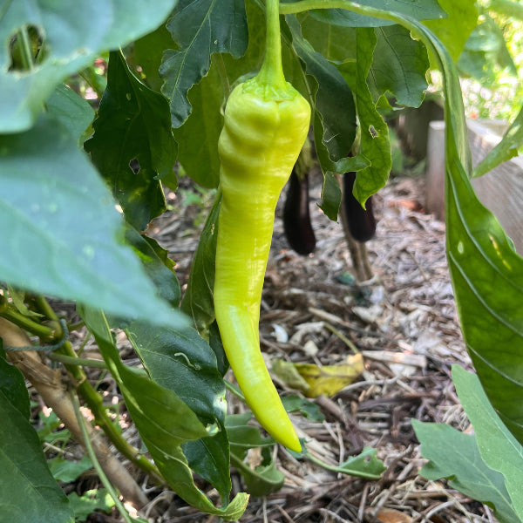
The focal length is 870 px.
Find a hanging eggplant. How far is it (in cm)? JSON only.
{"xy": [299, 206], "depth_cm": 101.3}
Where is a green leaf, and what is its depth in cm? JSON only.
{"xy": [161, 423], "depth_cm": 49.3}
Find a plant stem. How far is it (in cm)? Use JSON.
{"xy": [103, 415], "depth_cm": 61.9}
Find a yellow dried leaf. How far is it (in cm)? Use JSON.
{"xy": [330, 376], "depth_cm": 88.2}
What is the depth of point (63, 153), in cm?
38.0
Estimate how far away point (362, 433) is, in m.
0.839
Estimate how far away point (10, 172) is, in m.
0.380
